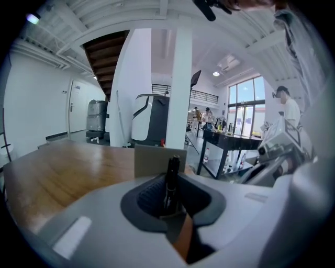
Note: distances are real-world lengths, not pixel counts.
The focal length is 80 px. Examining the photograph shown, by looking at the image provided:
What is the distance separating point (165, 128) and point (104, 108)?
185.9 cm

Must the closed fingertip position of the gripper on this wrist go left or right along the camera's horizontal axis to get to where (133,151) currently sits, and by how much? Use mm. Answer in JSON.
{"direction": "left", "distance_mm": 216}

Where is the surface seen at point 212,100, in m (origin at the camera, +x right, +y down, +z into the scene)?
(3.808, -2.946, 6.079)

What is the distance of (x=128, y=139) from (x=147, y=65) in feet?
8.737

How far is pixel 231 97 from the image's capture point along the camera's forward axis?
5088 millimetres

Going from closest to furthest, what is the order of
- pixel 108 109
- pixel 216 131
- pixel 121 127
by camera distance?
pixel 216 131 < pixel 121 127 < pixel 108 109

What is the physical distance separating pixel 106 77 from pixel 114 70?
0.479 meters

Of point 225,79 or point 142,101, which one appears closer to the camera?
point 142,101

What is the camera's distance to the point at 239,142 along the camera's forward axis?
0.660 meters

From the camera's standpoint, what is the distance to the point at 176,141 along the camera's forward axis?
896 millimetres

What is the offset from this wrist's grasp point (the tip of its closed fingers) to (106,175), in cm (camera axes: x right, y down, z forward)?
(-22.1, 8.8, 10.2)

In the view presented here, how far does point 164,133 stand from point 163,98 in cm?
56.1

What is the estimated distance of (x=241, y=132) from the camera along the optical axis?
4.514 metres

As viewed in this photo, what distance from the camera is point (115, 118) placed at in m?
0.992

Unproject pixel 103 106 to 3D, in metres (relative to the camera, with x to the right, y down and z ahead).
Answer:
(-1.775, -0.743, 1.712)

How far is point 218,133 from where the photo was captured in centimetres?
79.4

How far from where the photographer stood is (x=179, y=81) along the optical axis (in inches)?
30.81

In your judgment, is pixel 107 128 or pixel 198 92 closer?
pixel 107 128

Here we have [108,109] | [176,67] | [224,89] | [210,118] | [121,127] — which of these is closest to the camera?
[176,67]

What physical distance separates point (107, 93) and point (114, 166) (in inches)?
121.68

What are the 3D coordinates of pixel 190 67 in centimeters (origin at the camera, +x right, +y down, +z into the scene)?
(25.5, -78.0, 75.2)

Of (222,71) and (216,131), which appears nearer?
(216,131)

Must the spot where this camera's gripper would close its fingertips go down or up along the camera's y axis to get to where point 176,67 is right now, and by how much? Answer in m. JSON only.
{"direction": "up", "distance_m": 0.816}

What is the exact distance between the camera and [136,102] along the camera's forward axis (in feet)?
4.136

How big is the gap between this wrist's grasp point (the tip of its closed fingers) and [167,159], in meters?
0.019

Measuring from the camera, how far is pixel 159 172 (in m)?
0.118

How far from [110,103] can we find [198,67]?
661.1 centimetres
